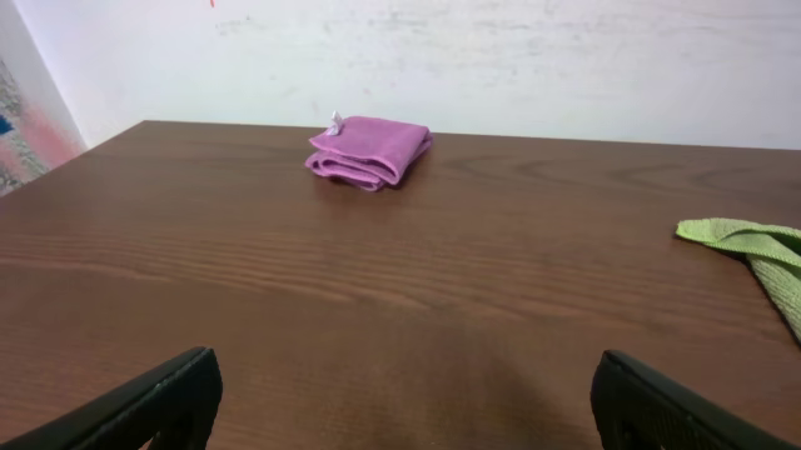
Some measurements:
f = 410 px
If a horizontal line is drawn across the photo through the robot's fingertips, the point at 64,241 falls above it.
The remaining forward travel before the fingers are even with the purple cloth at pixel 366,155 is 371 millimetres.
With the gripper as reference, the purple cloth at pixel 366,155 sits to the left.
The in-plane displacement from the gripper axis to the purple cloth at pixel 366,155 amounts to 43 millimetres to the left and 57 millimetres down.
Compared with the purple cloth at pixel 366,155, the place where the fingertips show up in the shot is lower.
